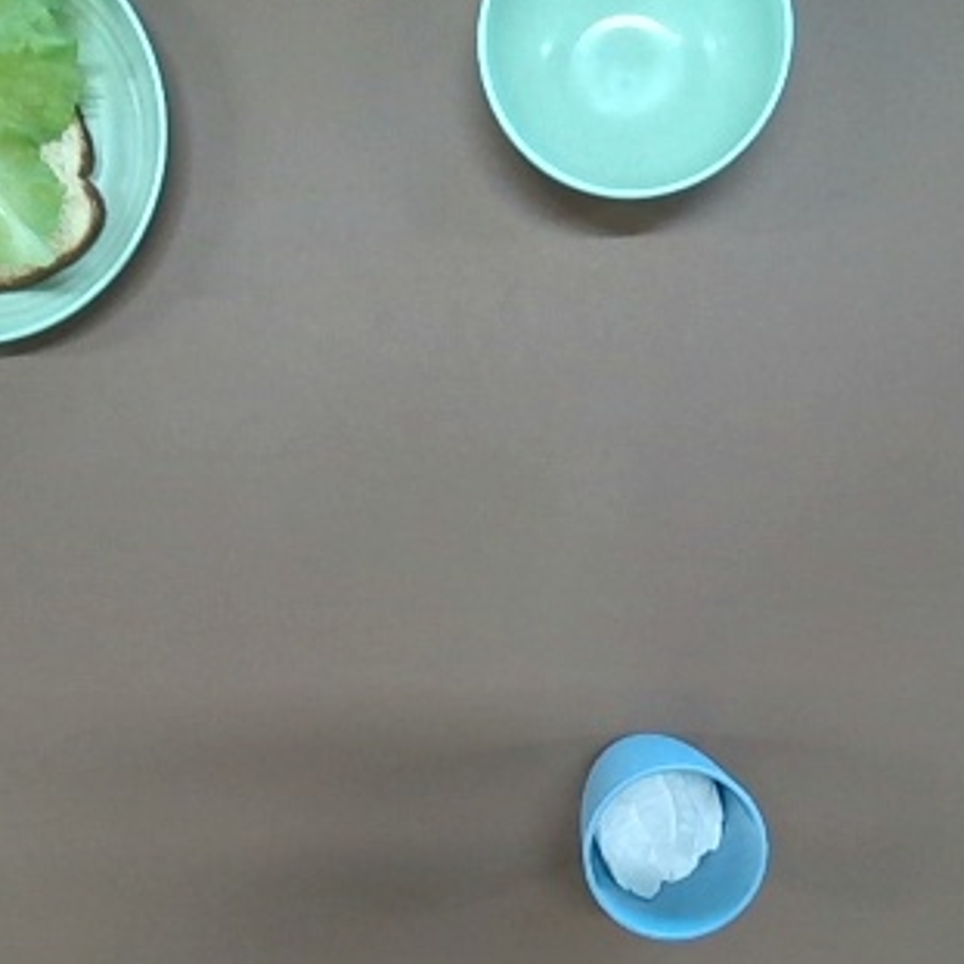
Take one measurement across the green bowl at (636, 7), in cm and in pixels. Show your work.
Real span ≈ 13.6 cm
Edge pixels: (478, 34), (791, 34)
Apparent span = 791 - 478 = 313 px
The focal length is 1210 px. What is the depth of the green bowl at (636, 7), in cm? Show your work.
Depth = focal length * real span / apparent span = 1210 * 13.6 / 313 = 52.6 cm
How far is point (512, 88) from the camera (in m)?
0.545
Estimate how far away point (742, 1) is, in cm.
53.0
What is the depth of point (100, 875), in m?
0.630
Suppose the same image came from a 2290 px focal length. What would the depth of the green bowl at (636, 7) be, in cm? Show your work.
Depth = focal length * real span / apparent span = 2290 * 13.6 / 313 = 99.5 cm
